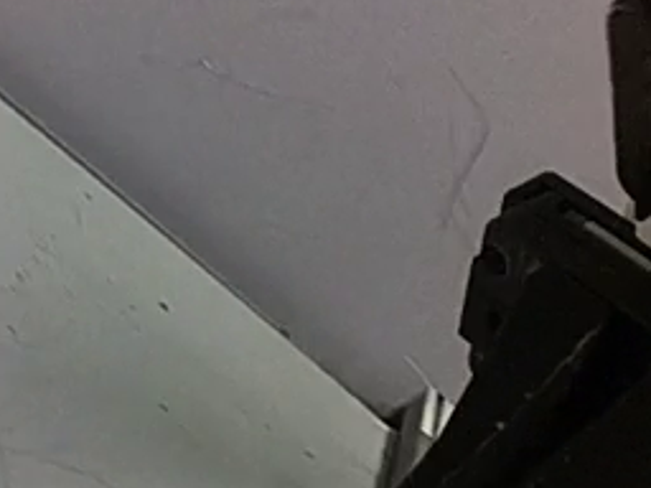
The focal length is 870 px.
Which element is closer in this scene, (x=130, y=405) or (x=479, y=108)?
(x=130, y=405)

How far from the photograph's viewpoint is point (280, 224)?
646mm

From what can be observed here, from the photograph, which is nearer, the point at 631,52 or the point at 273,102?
the point at 631,52

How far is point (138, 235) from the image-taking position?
2.008 ft

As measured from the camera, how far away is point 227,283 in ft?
2.131

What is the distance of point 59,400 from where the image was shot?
1.529ft

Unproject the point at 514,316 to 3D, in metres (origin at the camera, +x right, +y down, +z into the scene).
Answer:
(0.039, 0.015, 0.177)

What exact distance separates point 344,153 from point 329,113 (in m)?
0.032

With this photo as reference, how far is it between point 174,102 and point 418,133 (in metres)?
0.176

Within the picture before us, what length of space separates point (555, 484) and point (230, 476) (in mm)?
395

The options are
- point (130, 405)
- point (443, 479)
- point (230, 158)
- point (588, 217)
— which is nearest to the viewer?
point (443, 479)

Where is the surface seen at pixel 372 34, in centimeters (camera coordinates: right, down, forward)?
(3.3, -14.1, 57.3)

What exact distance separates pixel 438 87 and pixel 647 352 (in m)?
0.432

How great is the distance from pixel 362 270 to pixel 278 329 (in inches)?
3.07

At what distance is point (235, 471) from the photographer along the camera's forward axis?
0.529 m

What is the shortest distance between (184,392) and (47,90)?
258mm

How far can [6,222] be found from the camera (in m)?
0.527

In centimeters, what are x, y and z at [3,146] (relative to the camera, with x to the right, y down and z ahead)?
(-22.1, -7.1, 57.1)

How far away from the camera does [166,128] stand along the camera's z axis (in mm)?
627

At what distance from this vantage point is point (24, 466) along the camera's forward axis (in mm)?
422

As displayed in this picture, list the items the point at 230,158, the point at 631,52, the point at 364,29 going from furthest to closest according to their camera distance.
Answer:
the point at 230,158, the point at 364,29, the point at 631,52

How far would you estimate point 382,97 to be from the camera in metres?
0.592

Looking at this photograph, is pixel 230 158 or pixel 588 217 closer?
pixel 588 217
